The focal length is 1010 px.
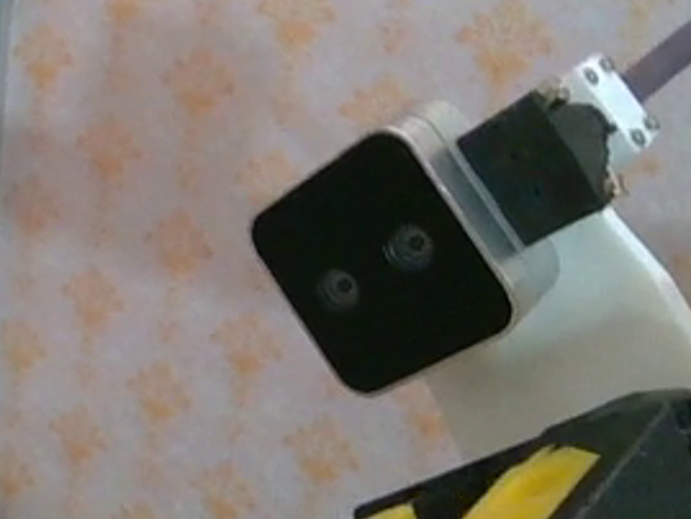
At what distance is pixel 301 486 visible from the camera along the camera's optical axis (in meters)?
0.760

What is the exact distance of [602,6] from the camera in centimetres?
62.5

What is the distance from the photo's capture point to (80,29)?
2.503 ft

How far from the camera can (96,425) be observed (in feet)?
2.705

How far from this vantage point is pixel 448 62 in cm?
66.4

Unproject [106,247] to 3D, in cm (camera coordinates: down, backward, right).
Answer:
(-0.9, -78.9, -19.0)

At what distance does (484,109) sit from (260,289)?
0.675ft

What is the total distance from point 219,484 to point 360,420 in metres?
0.136

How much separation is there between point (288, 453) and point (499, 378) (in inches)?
22.91

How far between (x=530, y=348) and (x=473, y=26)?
1.620 feet

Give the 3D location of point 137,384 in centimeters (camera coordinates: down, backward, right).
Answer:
(10.1, -80.2, -16.8)

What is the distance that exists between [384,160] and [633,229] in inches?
19.27

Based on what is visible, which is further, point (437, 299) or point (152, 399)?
point (152, 399)

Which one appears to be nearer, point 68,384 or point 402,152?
point 402,152

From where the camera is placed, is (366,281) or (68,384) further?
(68,384)

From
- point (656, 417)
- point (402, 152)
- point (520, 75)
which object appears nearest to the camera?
point (656, 417)

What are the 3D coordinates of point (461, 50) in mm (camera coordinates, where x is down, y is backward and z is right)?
(-132, -660, 71)

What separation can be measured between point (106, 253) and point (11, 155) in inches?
4.73

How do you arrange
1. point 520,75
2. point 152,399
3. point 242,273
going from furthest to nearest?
1. point 152,399
2. point 242,273
3. point 520,75

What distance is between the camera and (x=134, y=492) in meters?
0.823

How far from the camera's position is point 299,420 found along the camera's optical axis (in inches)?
29.57

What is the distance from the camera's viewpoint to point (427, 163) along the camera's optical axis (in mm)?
179

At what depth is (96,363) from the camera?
813mm
